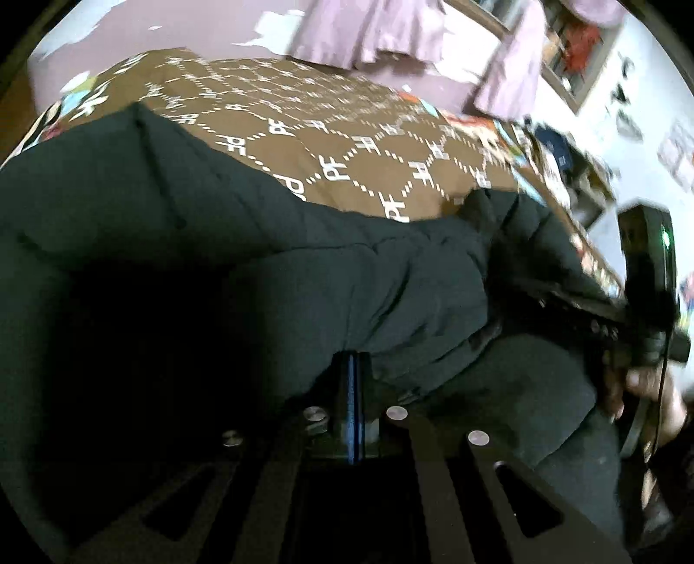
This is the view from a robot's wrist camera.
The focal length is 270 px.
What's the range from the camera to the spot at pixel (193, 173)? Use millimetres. 85
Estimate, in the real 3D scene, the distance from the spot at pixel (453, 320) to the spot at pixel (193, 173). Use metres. 0.145
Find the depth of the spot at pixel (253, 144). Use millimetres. 204
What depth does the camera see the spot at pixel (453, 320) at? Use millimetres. 138
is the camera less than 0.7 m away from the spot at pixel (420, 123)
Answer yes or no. yes
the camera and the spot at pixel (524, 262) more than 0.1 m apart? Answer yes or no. yes
